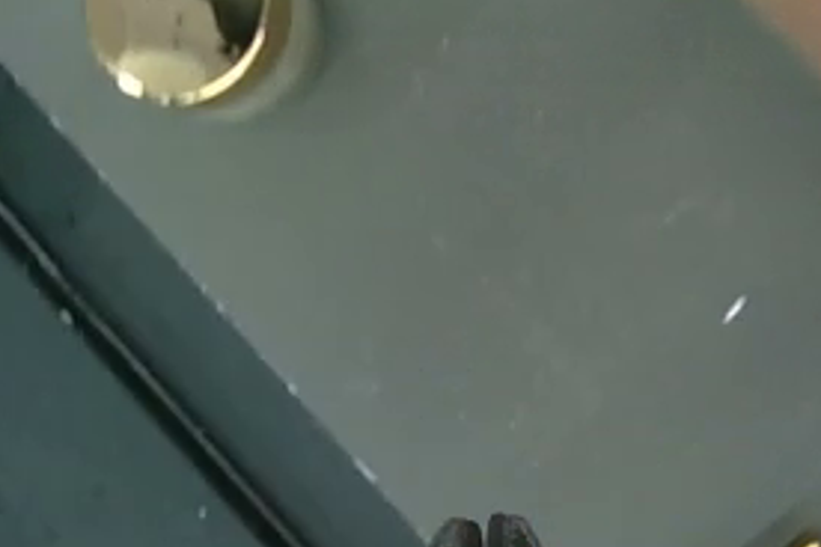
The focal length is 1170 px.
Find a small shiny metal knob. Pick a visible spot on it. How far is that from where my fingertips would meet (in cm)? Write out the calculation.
Where the fingertips would meet: pixel (485, 540), depth ~ 14.9 cm
Small shiny metal knob: pixel (200, 22), depth ~ 31.6 cm
Ahead = object depth - fingertip depth = 31.6 - 14.9 = 16.7 cm
Right of the fingertips ~ -8.2 cm
Down from the fingertips ~ -11.8 cm
Straight-line distance = sqrt(ahead**2 + right**2 + down**2) = sqrt(16.7**2 + (-8.2)**2 + (-11.8)**2) = 22.0 cm
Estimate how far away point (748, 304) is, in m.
0.347
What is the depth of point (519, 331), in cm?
35.7
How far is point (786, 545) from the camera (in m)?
0.350
